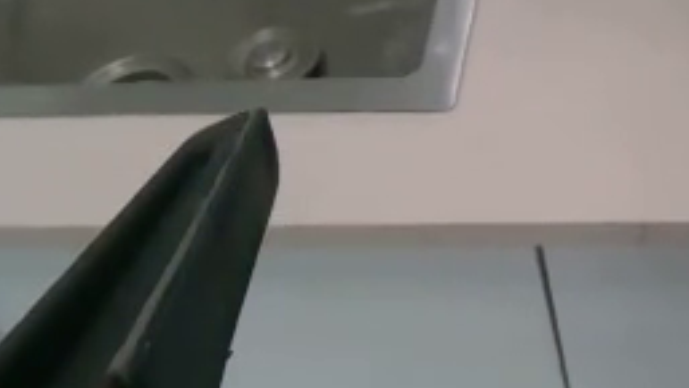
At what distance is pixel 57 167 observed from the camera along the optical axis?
1.350 ft

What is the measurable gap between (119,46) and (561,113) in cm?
49.3

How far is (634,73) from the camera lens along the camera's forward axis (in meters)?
0.353

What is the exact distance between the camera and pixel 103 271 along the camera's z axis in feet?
0.323

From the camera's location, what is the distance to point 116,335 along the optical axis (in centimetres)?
9.1

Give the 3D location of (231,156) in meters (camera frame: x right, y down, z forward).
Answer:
(-0.014, -0.005, 0.117)

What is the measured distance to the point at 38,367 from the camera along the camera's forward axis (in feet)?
0.290

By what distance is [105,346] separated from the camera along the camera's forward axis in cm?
9.0

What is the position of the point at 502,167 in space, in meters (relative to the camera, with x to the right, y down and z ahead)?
(0.063, -0.010, 0.340)

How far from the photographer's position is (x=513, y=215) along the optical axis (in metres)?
0.324

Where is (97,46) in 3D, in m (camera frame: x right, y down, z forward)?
(-0.195, -0.120, 0.761)

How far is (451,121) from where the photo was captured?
1.191 ft

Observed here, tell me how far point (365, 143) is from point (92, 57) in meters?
0.444

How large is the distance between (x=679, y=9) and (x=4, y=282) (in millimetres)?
357

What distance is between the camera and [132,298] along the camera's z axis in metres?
0.096
